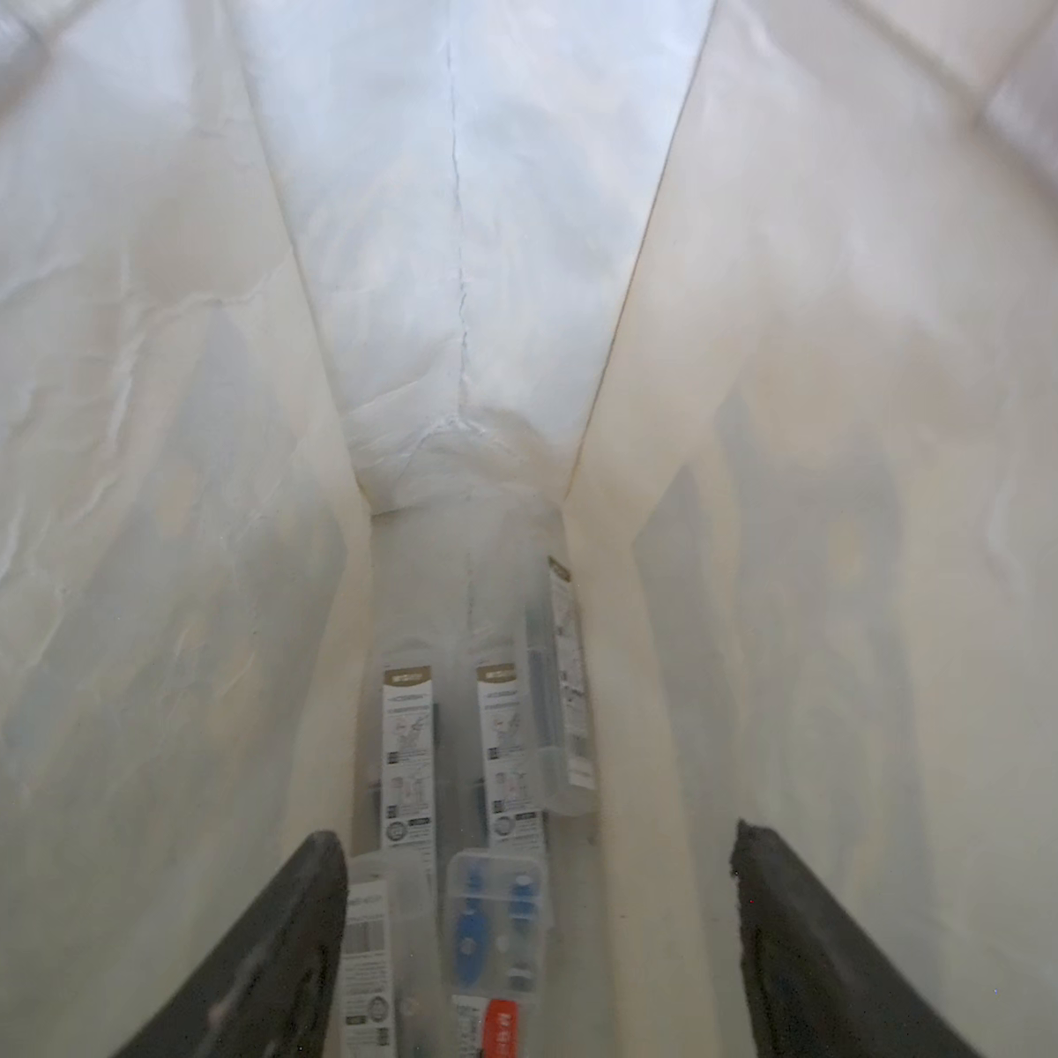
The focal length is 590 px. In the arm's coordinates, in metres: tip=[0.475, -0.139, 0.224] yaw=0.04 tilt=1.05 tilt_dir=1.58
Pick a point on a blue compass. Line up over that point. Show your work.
Blue compass: at (495, 916)
Spot straight below the gripper: (512, 914)
Error right in the picture ≈ -0.007 m
Error up in the picture ≈ -0.001 m
Picture right, in the arm's axes = (cos(yaw), sin(yaw)) = (cos(0.04), sin(0.04)) = (0.999, 0.040)
Picture up, in the arm's axes = (-sin(yaw), cos(yaw)) = (-0.040, 0.999)
Move = error right × picture right + error up × picture up = -0.007 × (0.999, 0.040) + (-0.001) × (-0.040, 0.999) = (-0.007, -0.001) m
New position = tip + move = (0.475, -0.139) + (-0.007, -0.001) = (0.468, -0.140) m
Length of the move = √((-0.007)² + (-0.001)²) = 0.007 m
Lined up already (within 0.02 m)? 0.007 < 0.02, so yes
